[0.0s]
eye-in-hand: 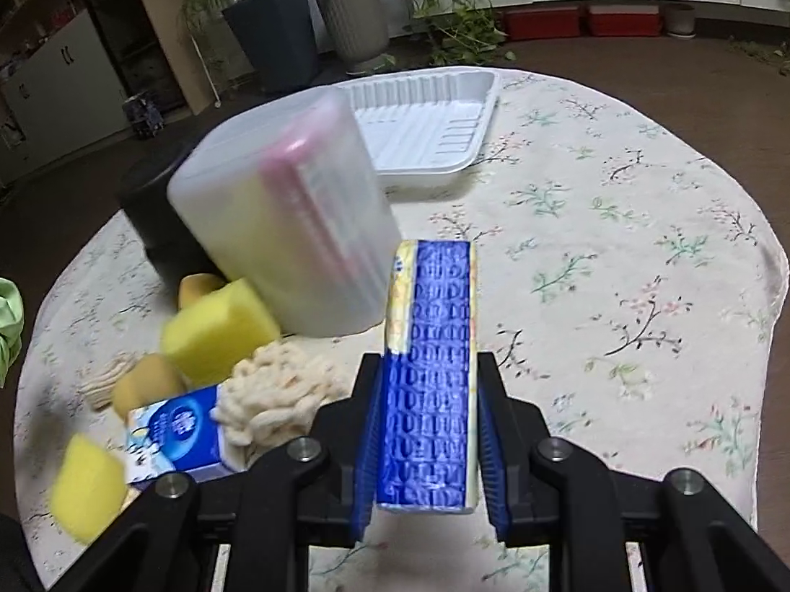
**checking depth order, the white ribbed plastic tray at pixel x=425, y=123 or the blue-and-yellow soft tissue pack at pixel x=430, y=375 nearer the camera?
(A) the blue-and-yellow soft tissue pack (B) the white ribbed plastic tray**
(A)

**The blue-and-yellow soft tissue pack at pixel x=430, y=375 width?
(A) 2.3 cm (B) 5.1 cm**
(A)

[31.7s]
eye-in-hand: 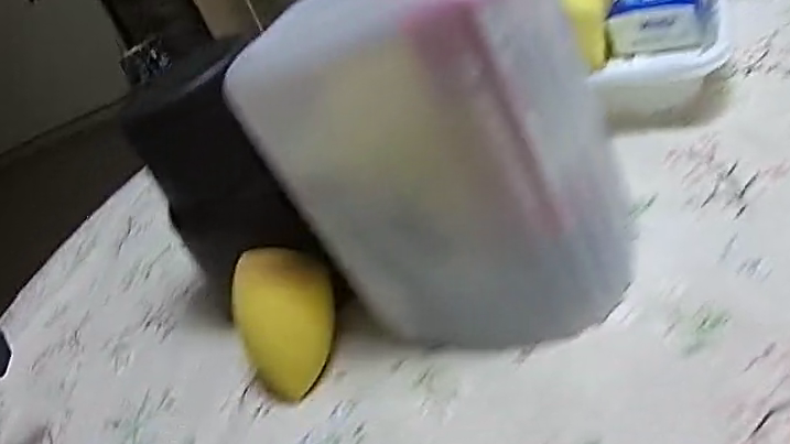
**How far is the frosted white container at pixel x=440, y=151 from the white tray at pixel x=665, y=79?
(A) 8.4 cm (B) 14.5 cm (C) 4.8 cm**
(B)

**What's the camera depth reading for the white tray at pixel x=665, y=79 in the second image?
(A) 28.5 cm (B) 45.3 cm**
(A)

